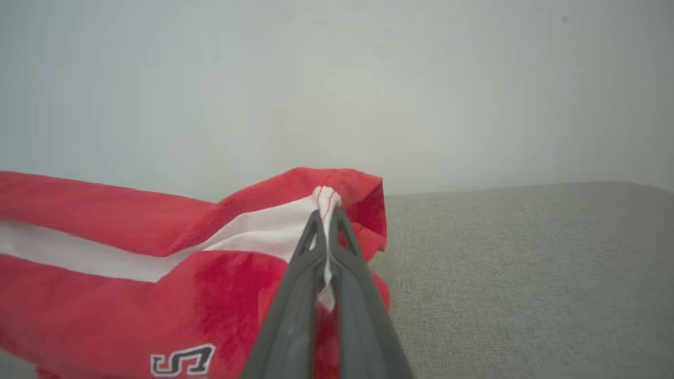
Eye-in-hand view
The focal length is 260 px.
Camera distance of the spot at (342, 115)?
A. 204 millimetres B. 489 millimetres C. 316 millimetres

B.

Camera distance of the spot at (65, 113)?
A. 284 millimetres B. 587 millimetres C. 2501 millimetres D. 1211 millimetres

B.

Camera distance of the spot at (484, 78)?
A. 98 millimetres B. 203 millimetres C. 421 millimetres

C.

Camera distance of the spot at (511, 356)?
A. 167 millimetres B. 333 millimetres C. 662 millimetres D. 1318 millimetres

A.

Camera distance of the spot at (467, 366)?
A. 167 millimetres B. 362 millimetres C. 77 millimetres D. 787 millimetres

A.

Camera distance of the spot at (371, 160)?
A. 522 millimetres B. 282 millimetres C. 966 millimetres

A.

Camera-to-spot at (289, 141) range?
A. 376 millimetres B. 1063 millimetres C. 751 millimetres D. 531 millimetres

D.

